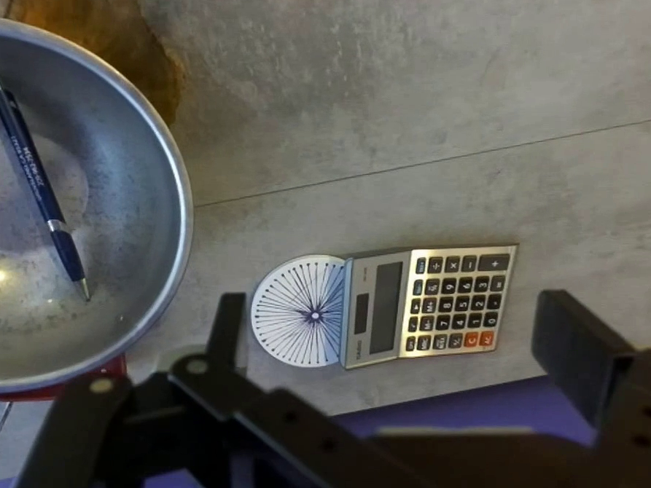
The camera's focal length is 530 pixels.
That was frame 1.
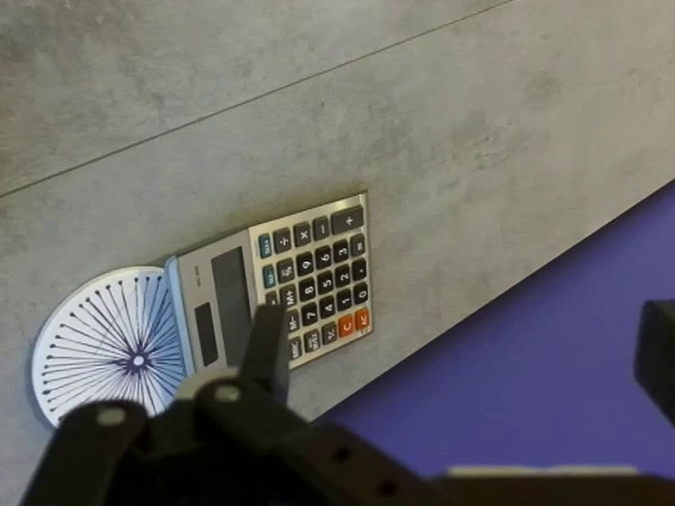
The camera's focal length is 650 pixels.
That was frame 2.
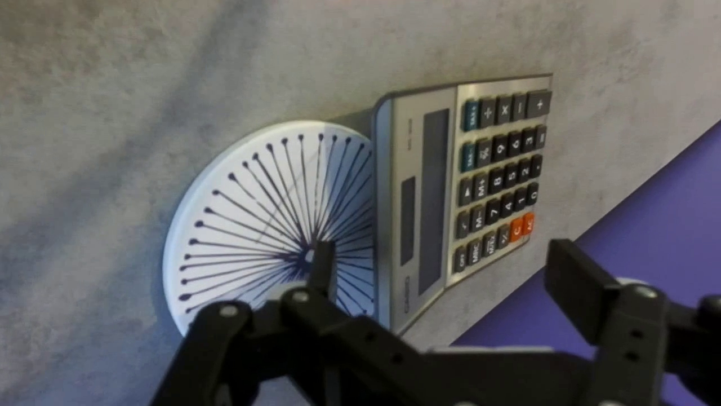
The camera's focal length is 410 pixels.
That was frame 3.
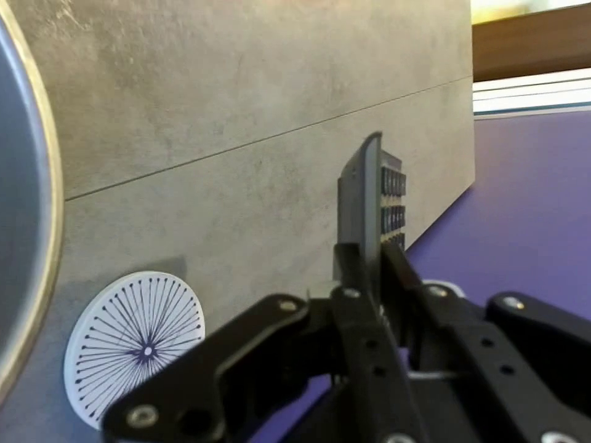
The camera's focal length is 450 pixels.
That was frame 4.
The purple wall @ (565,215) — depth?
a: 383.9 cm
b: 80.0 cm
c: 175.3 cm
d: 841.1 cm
b: 80.0 cm
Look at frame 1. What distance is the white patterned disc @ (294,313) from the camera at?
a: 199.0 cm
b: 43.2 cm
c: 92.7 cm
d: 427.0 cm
b: 43.2 cm
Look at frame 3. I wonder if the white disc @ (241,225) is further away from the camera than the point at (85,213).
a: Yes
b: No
a: Yes
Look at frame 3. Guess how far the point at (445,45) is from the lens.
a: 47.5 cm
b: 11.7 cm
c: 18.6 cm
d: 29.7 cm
c: 18.6 cm
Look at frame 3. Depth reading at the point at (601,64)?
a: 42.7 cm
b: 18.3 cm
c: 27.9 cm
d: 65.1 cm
c: 27.9 cm
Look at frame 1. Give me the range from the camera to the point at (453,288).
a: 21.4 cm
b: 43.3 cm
b: 43.3 cm
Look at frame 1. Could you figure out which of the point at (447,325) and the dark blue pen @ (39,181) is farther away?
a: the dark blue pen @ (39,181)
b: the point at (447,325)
b: the point at (447,325)
